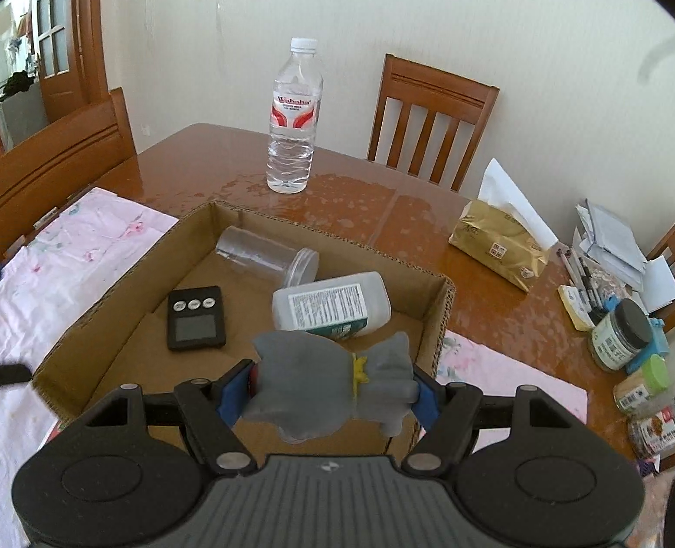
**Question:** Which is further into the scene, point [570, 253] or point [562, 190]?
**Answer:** point [562, 190]

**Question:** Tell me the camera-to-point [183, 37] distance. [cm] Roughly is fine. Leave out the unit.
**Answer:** 105

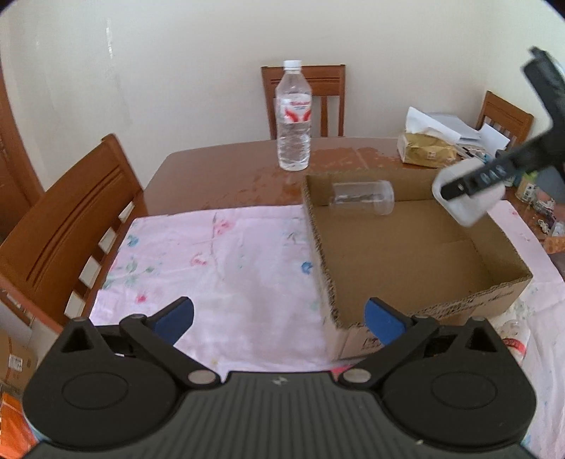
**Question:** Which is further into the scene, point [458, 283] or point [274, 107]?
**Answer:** point [274, 107]

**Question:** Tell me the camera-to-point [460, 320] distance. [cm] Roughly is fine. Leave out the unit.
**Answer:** 21

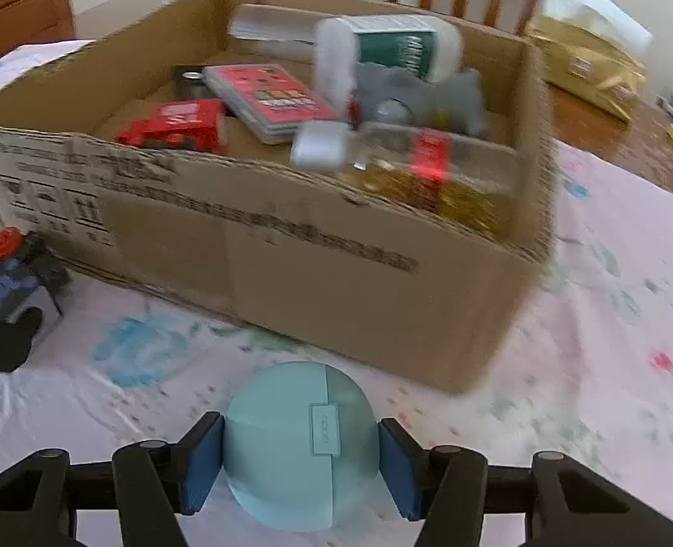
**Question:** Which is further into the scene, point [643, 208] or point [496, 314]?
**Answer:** point [643, 208]

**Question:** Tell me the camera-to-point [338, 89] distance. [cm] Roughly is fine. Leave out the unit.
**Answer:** 26

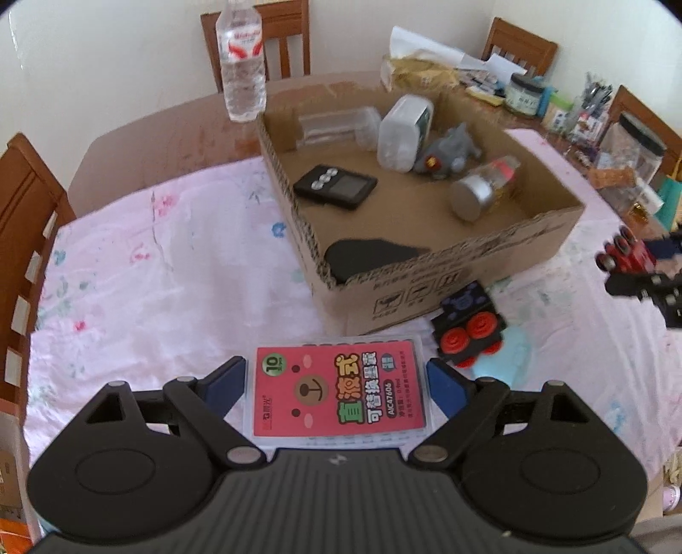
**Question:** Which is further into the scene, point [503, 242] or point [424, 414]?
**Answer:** point [503, 242]

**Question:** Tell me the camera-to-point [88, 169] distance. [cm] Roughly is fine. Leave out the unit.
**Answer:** 38

